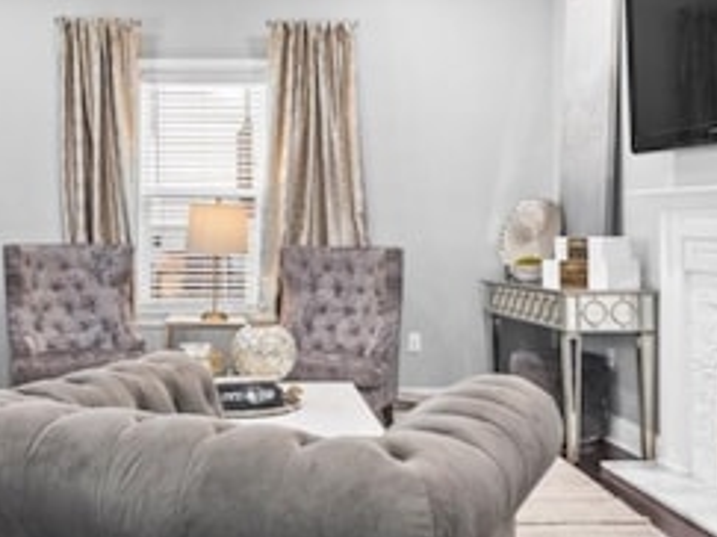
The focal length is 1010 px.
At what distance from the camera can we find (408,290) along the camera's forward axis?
6117mm

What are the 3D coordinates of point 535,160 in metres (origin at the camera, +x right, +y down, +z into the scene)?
(1.04, -0.65, 6.19)

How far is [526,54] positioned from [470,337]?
1727 millimetres

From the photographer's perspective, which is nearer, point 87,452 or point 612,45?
point 87,452

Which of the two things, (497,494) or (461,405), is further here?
(461,405)

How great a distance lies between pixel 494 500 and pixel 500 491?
0.05 meters

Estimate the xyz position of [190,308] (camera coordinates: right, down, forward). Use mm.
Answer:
(-1022, 239, 6045)

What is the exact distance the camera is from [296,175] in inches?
232

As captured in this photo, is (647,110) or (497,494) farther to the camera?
(647,110)

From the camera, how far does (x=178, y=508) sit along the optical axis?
4.90ft

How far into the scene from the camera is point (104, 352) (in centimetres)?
521

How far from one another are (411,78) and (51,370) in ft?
8.91

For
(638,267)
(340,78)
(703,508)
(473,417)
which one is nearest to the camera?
(473,417)

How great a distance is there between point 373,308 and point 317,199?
904 mm

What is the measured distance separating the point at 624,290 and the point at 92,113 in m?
3.08

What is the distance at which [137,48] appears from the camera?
19.2 ft

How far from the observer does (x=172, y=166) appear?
5992mm

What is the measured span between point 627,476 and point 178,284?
2794 millimetres

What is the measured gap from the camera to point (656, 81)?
4579 millimetres

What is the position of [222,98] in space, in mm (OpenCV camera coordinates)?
(-824, -1020, 6017)

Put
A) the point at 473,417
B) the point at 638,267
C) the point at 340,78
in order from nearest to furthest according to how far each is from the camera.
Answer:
the point at 473,417 < the point at 638,267 < the point at 340,78

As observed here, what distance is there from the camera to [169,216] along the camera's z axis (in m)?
6.01

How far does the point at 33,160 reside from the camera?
230 inches
